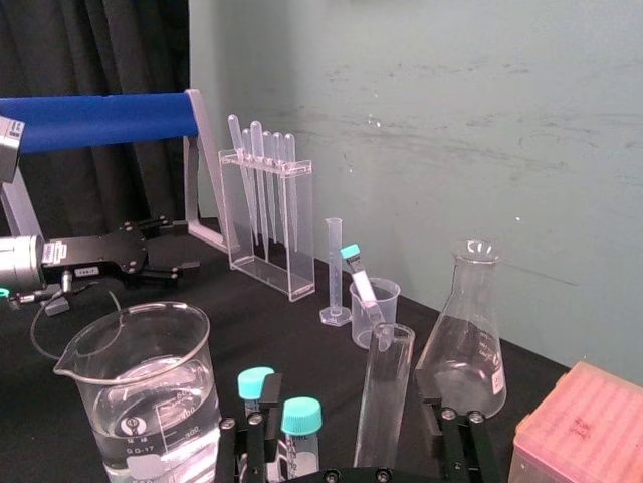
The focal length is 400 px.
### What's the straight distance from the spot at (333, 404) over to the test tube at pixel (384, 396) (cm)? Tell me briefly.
approx 22.8 centimetres

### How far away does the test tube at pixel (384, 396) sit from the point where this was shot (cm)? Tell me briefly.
16.5 centimetres or so.

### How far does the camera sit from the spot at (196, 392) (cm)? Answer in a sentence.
The camera is 27.2 centimetres from the spot at (196, 392).

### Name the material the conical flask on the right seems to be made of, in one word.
Glass

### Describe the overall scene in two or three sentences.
Clear laboratory containers, including a beaker of clear liquid, a conical flask, a graduated cylinder and a rack of tubes, stand on a black-covered table against a grey wall. A robot arm with a dark gripper reaches in from the left, near a frame with a blue bar and a black curtain. A pink-lidded box sits at the lower right, and another dark gripper shows at the bottom edge.

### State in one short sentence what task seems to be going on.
Robot grippers seem to be set up to handle labware on a table.

